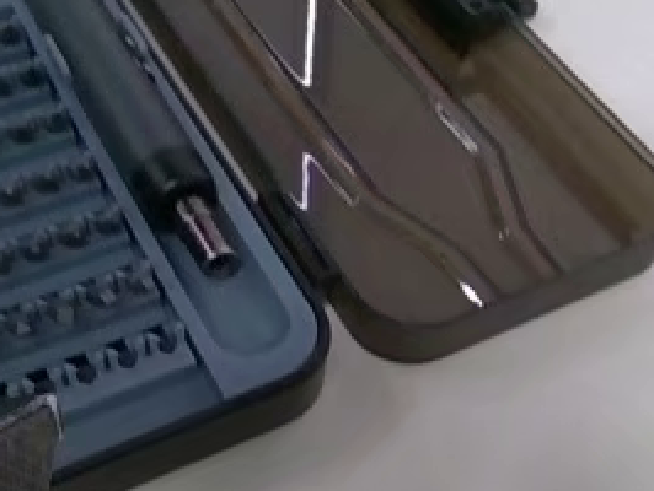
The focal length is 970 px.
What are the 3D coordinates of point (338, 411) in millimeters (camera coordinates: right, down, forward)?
(2, 34, 195)

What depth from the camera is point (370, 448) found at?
0.620 ft

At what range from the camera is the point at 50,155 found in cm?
22.3

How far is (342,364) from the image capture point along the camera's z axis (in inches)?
7.99

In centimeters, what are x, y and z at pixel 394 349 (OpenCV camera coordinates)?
(1.4, 2.2, 20.3)

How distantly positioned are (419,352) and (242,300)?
0.125ft

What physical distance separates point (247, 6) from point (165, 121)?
66 mm

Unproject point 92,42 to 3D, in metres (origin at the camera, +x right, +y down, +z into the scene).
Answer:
(-0.056, -0.048, 0.237)

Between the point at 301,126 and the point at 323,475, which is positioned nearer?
the point at 323,475

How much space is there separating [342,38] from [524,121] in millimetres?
54

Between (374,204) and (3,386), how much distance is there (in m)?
0.093

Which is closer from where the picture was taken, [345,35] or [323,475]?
[323,475]

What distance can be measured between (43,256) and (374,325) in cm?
7.1

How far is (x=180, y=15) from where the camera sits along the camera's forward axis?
26.8cm

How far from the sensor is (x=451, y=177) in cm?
23.5

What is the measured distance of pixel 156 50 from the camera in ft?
0.811

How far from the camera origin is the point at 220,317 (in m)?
0.199

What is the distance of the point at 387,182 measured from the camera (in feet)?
0.759

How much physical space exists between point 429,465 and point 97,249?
0.268 feet

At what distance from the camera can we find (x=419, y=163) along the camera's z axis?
237 millimetres
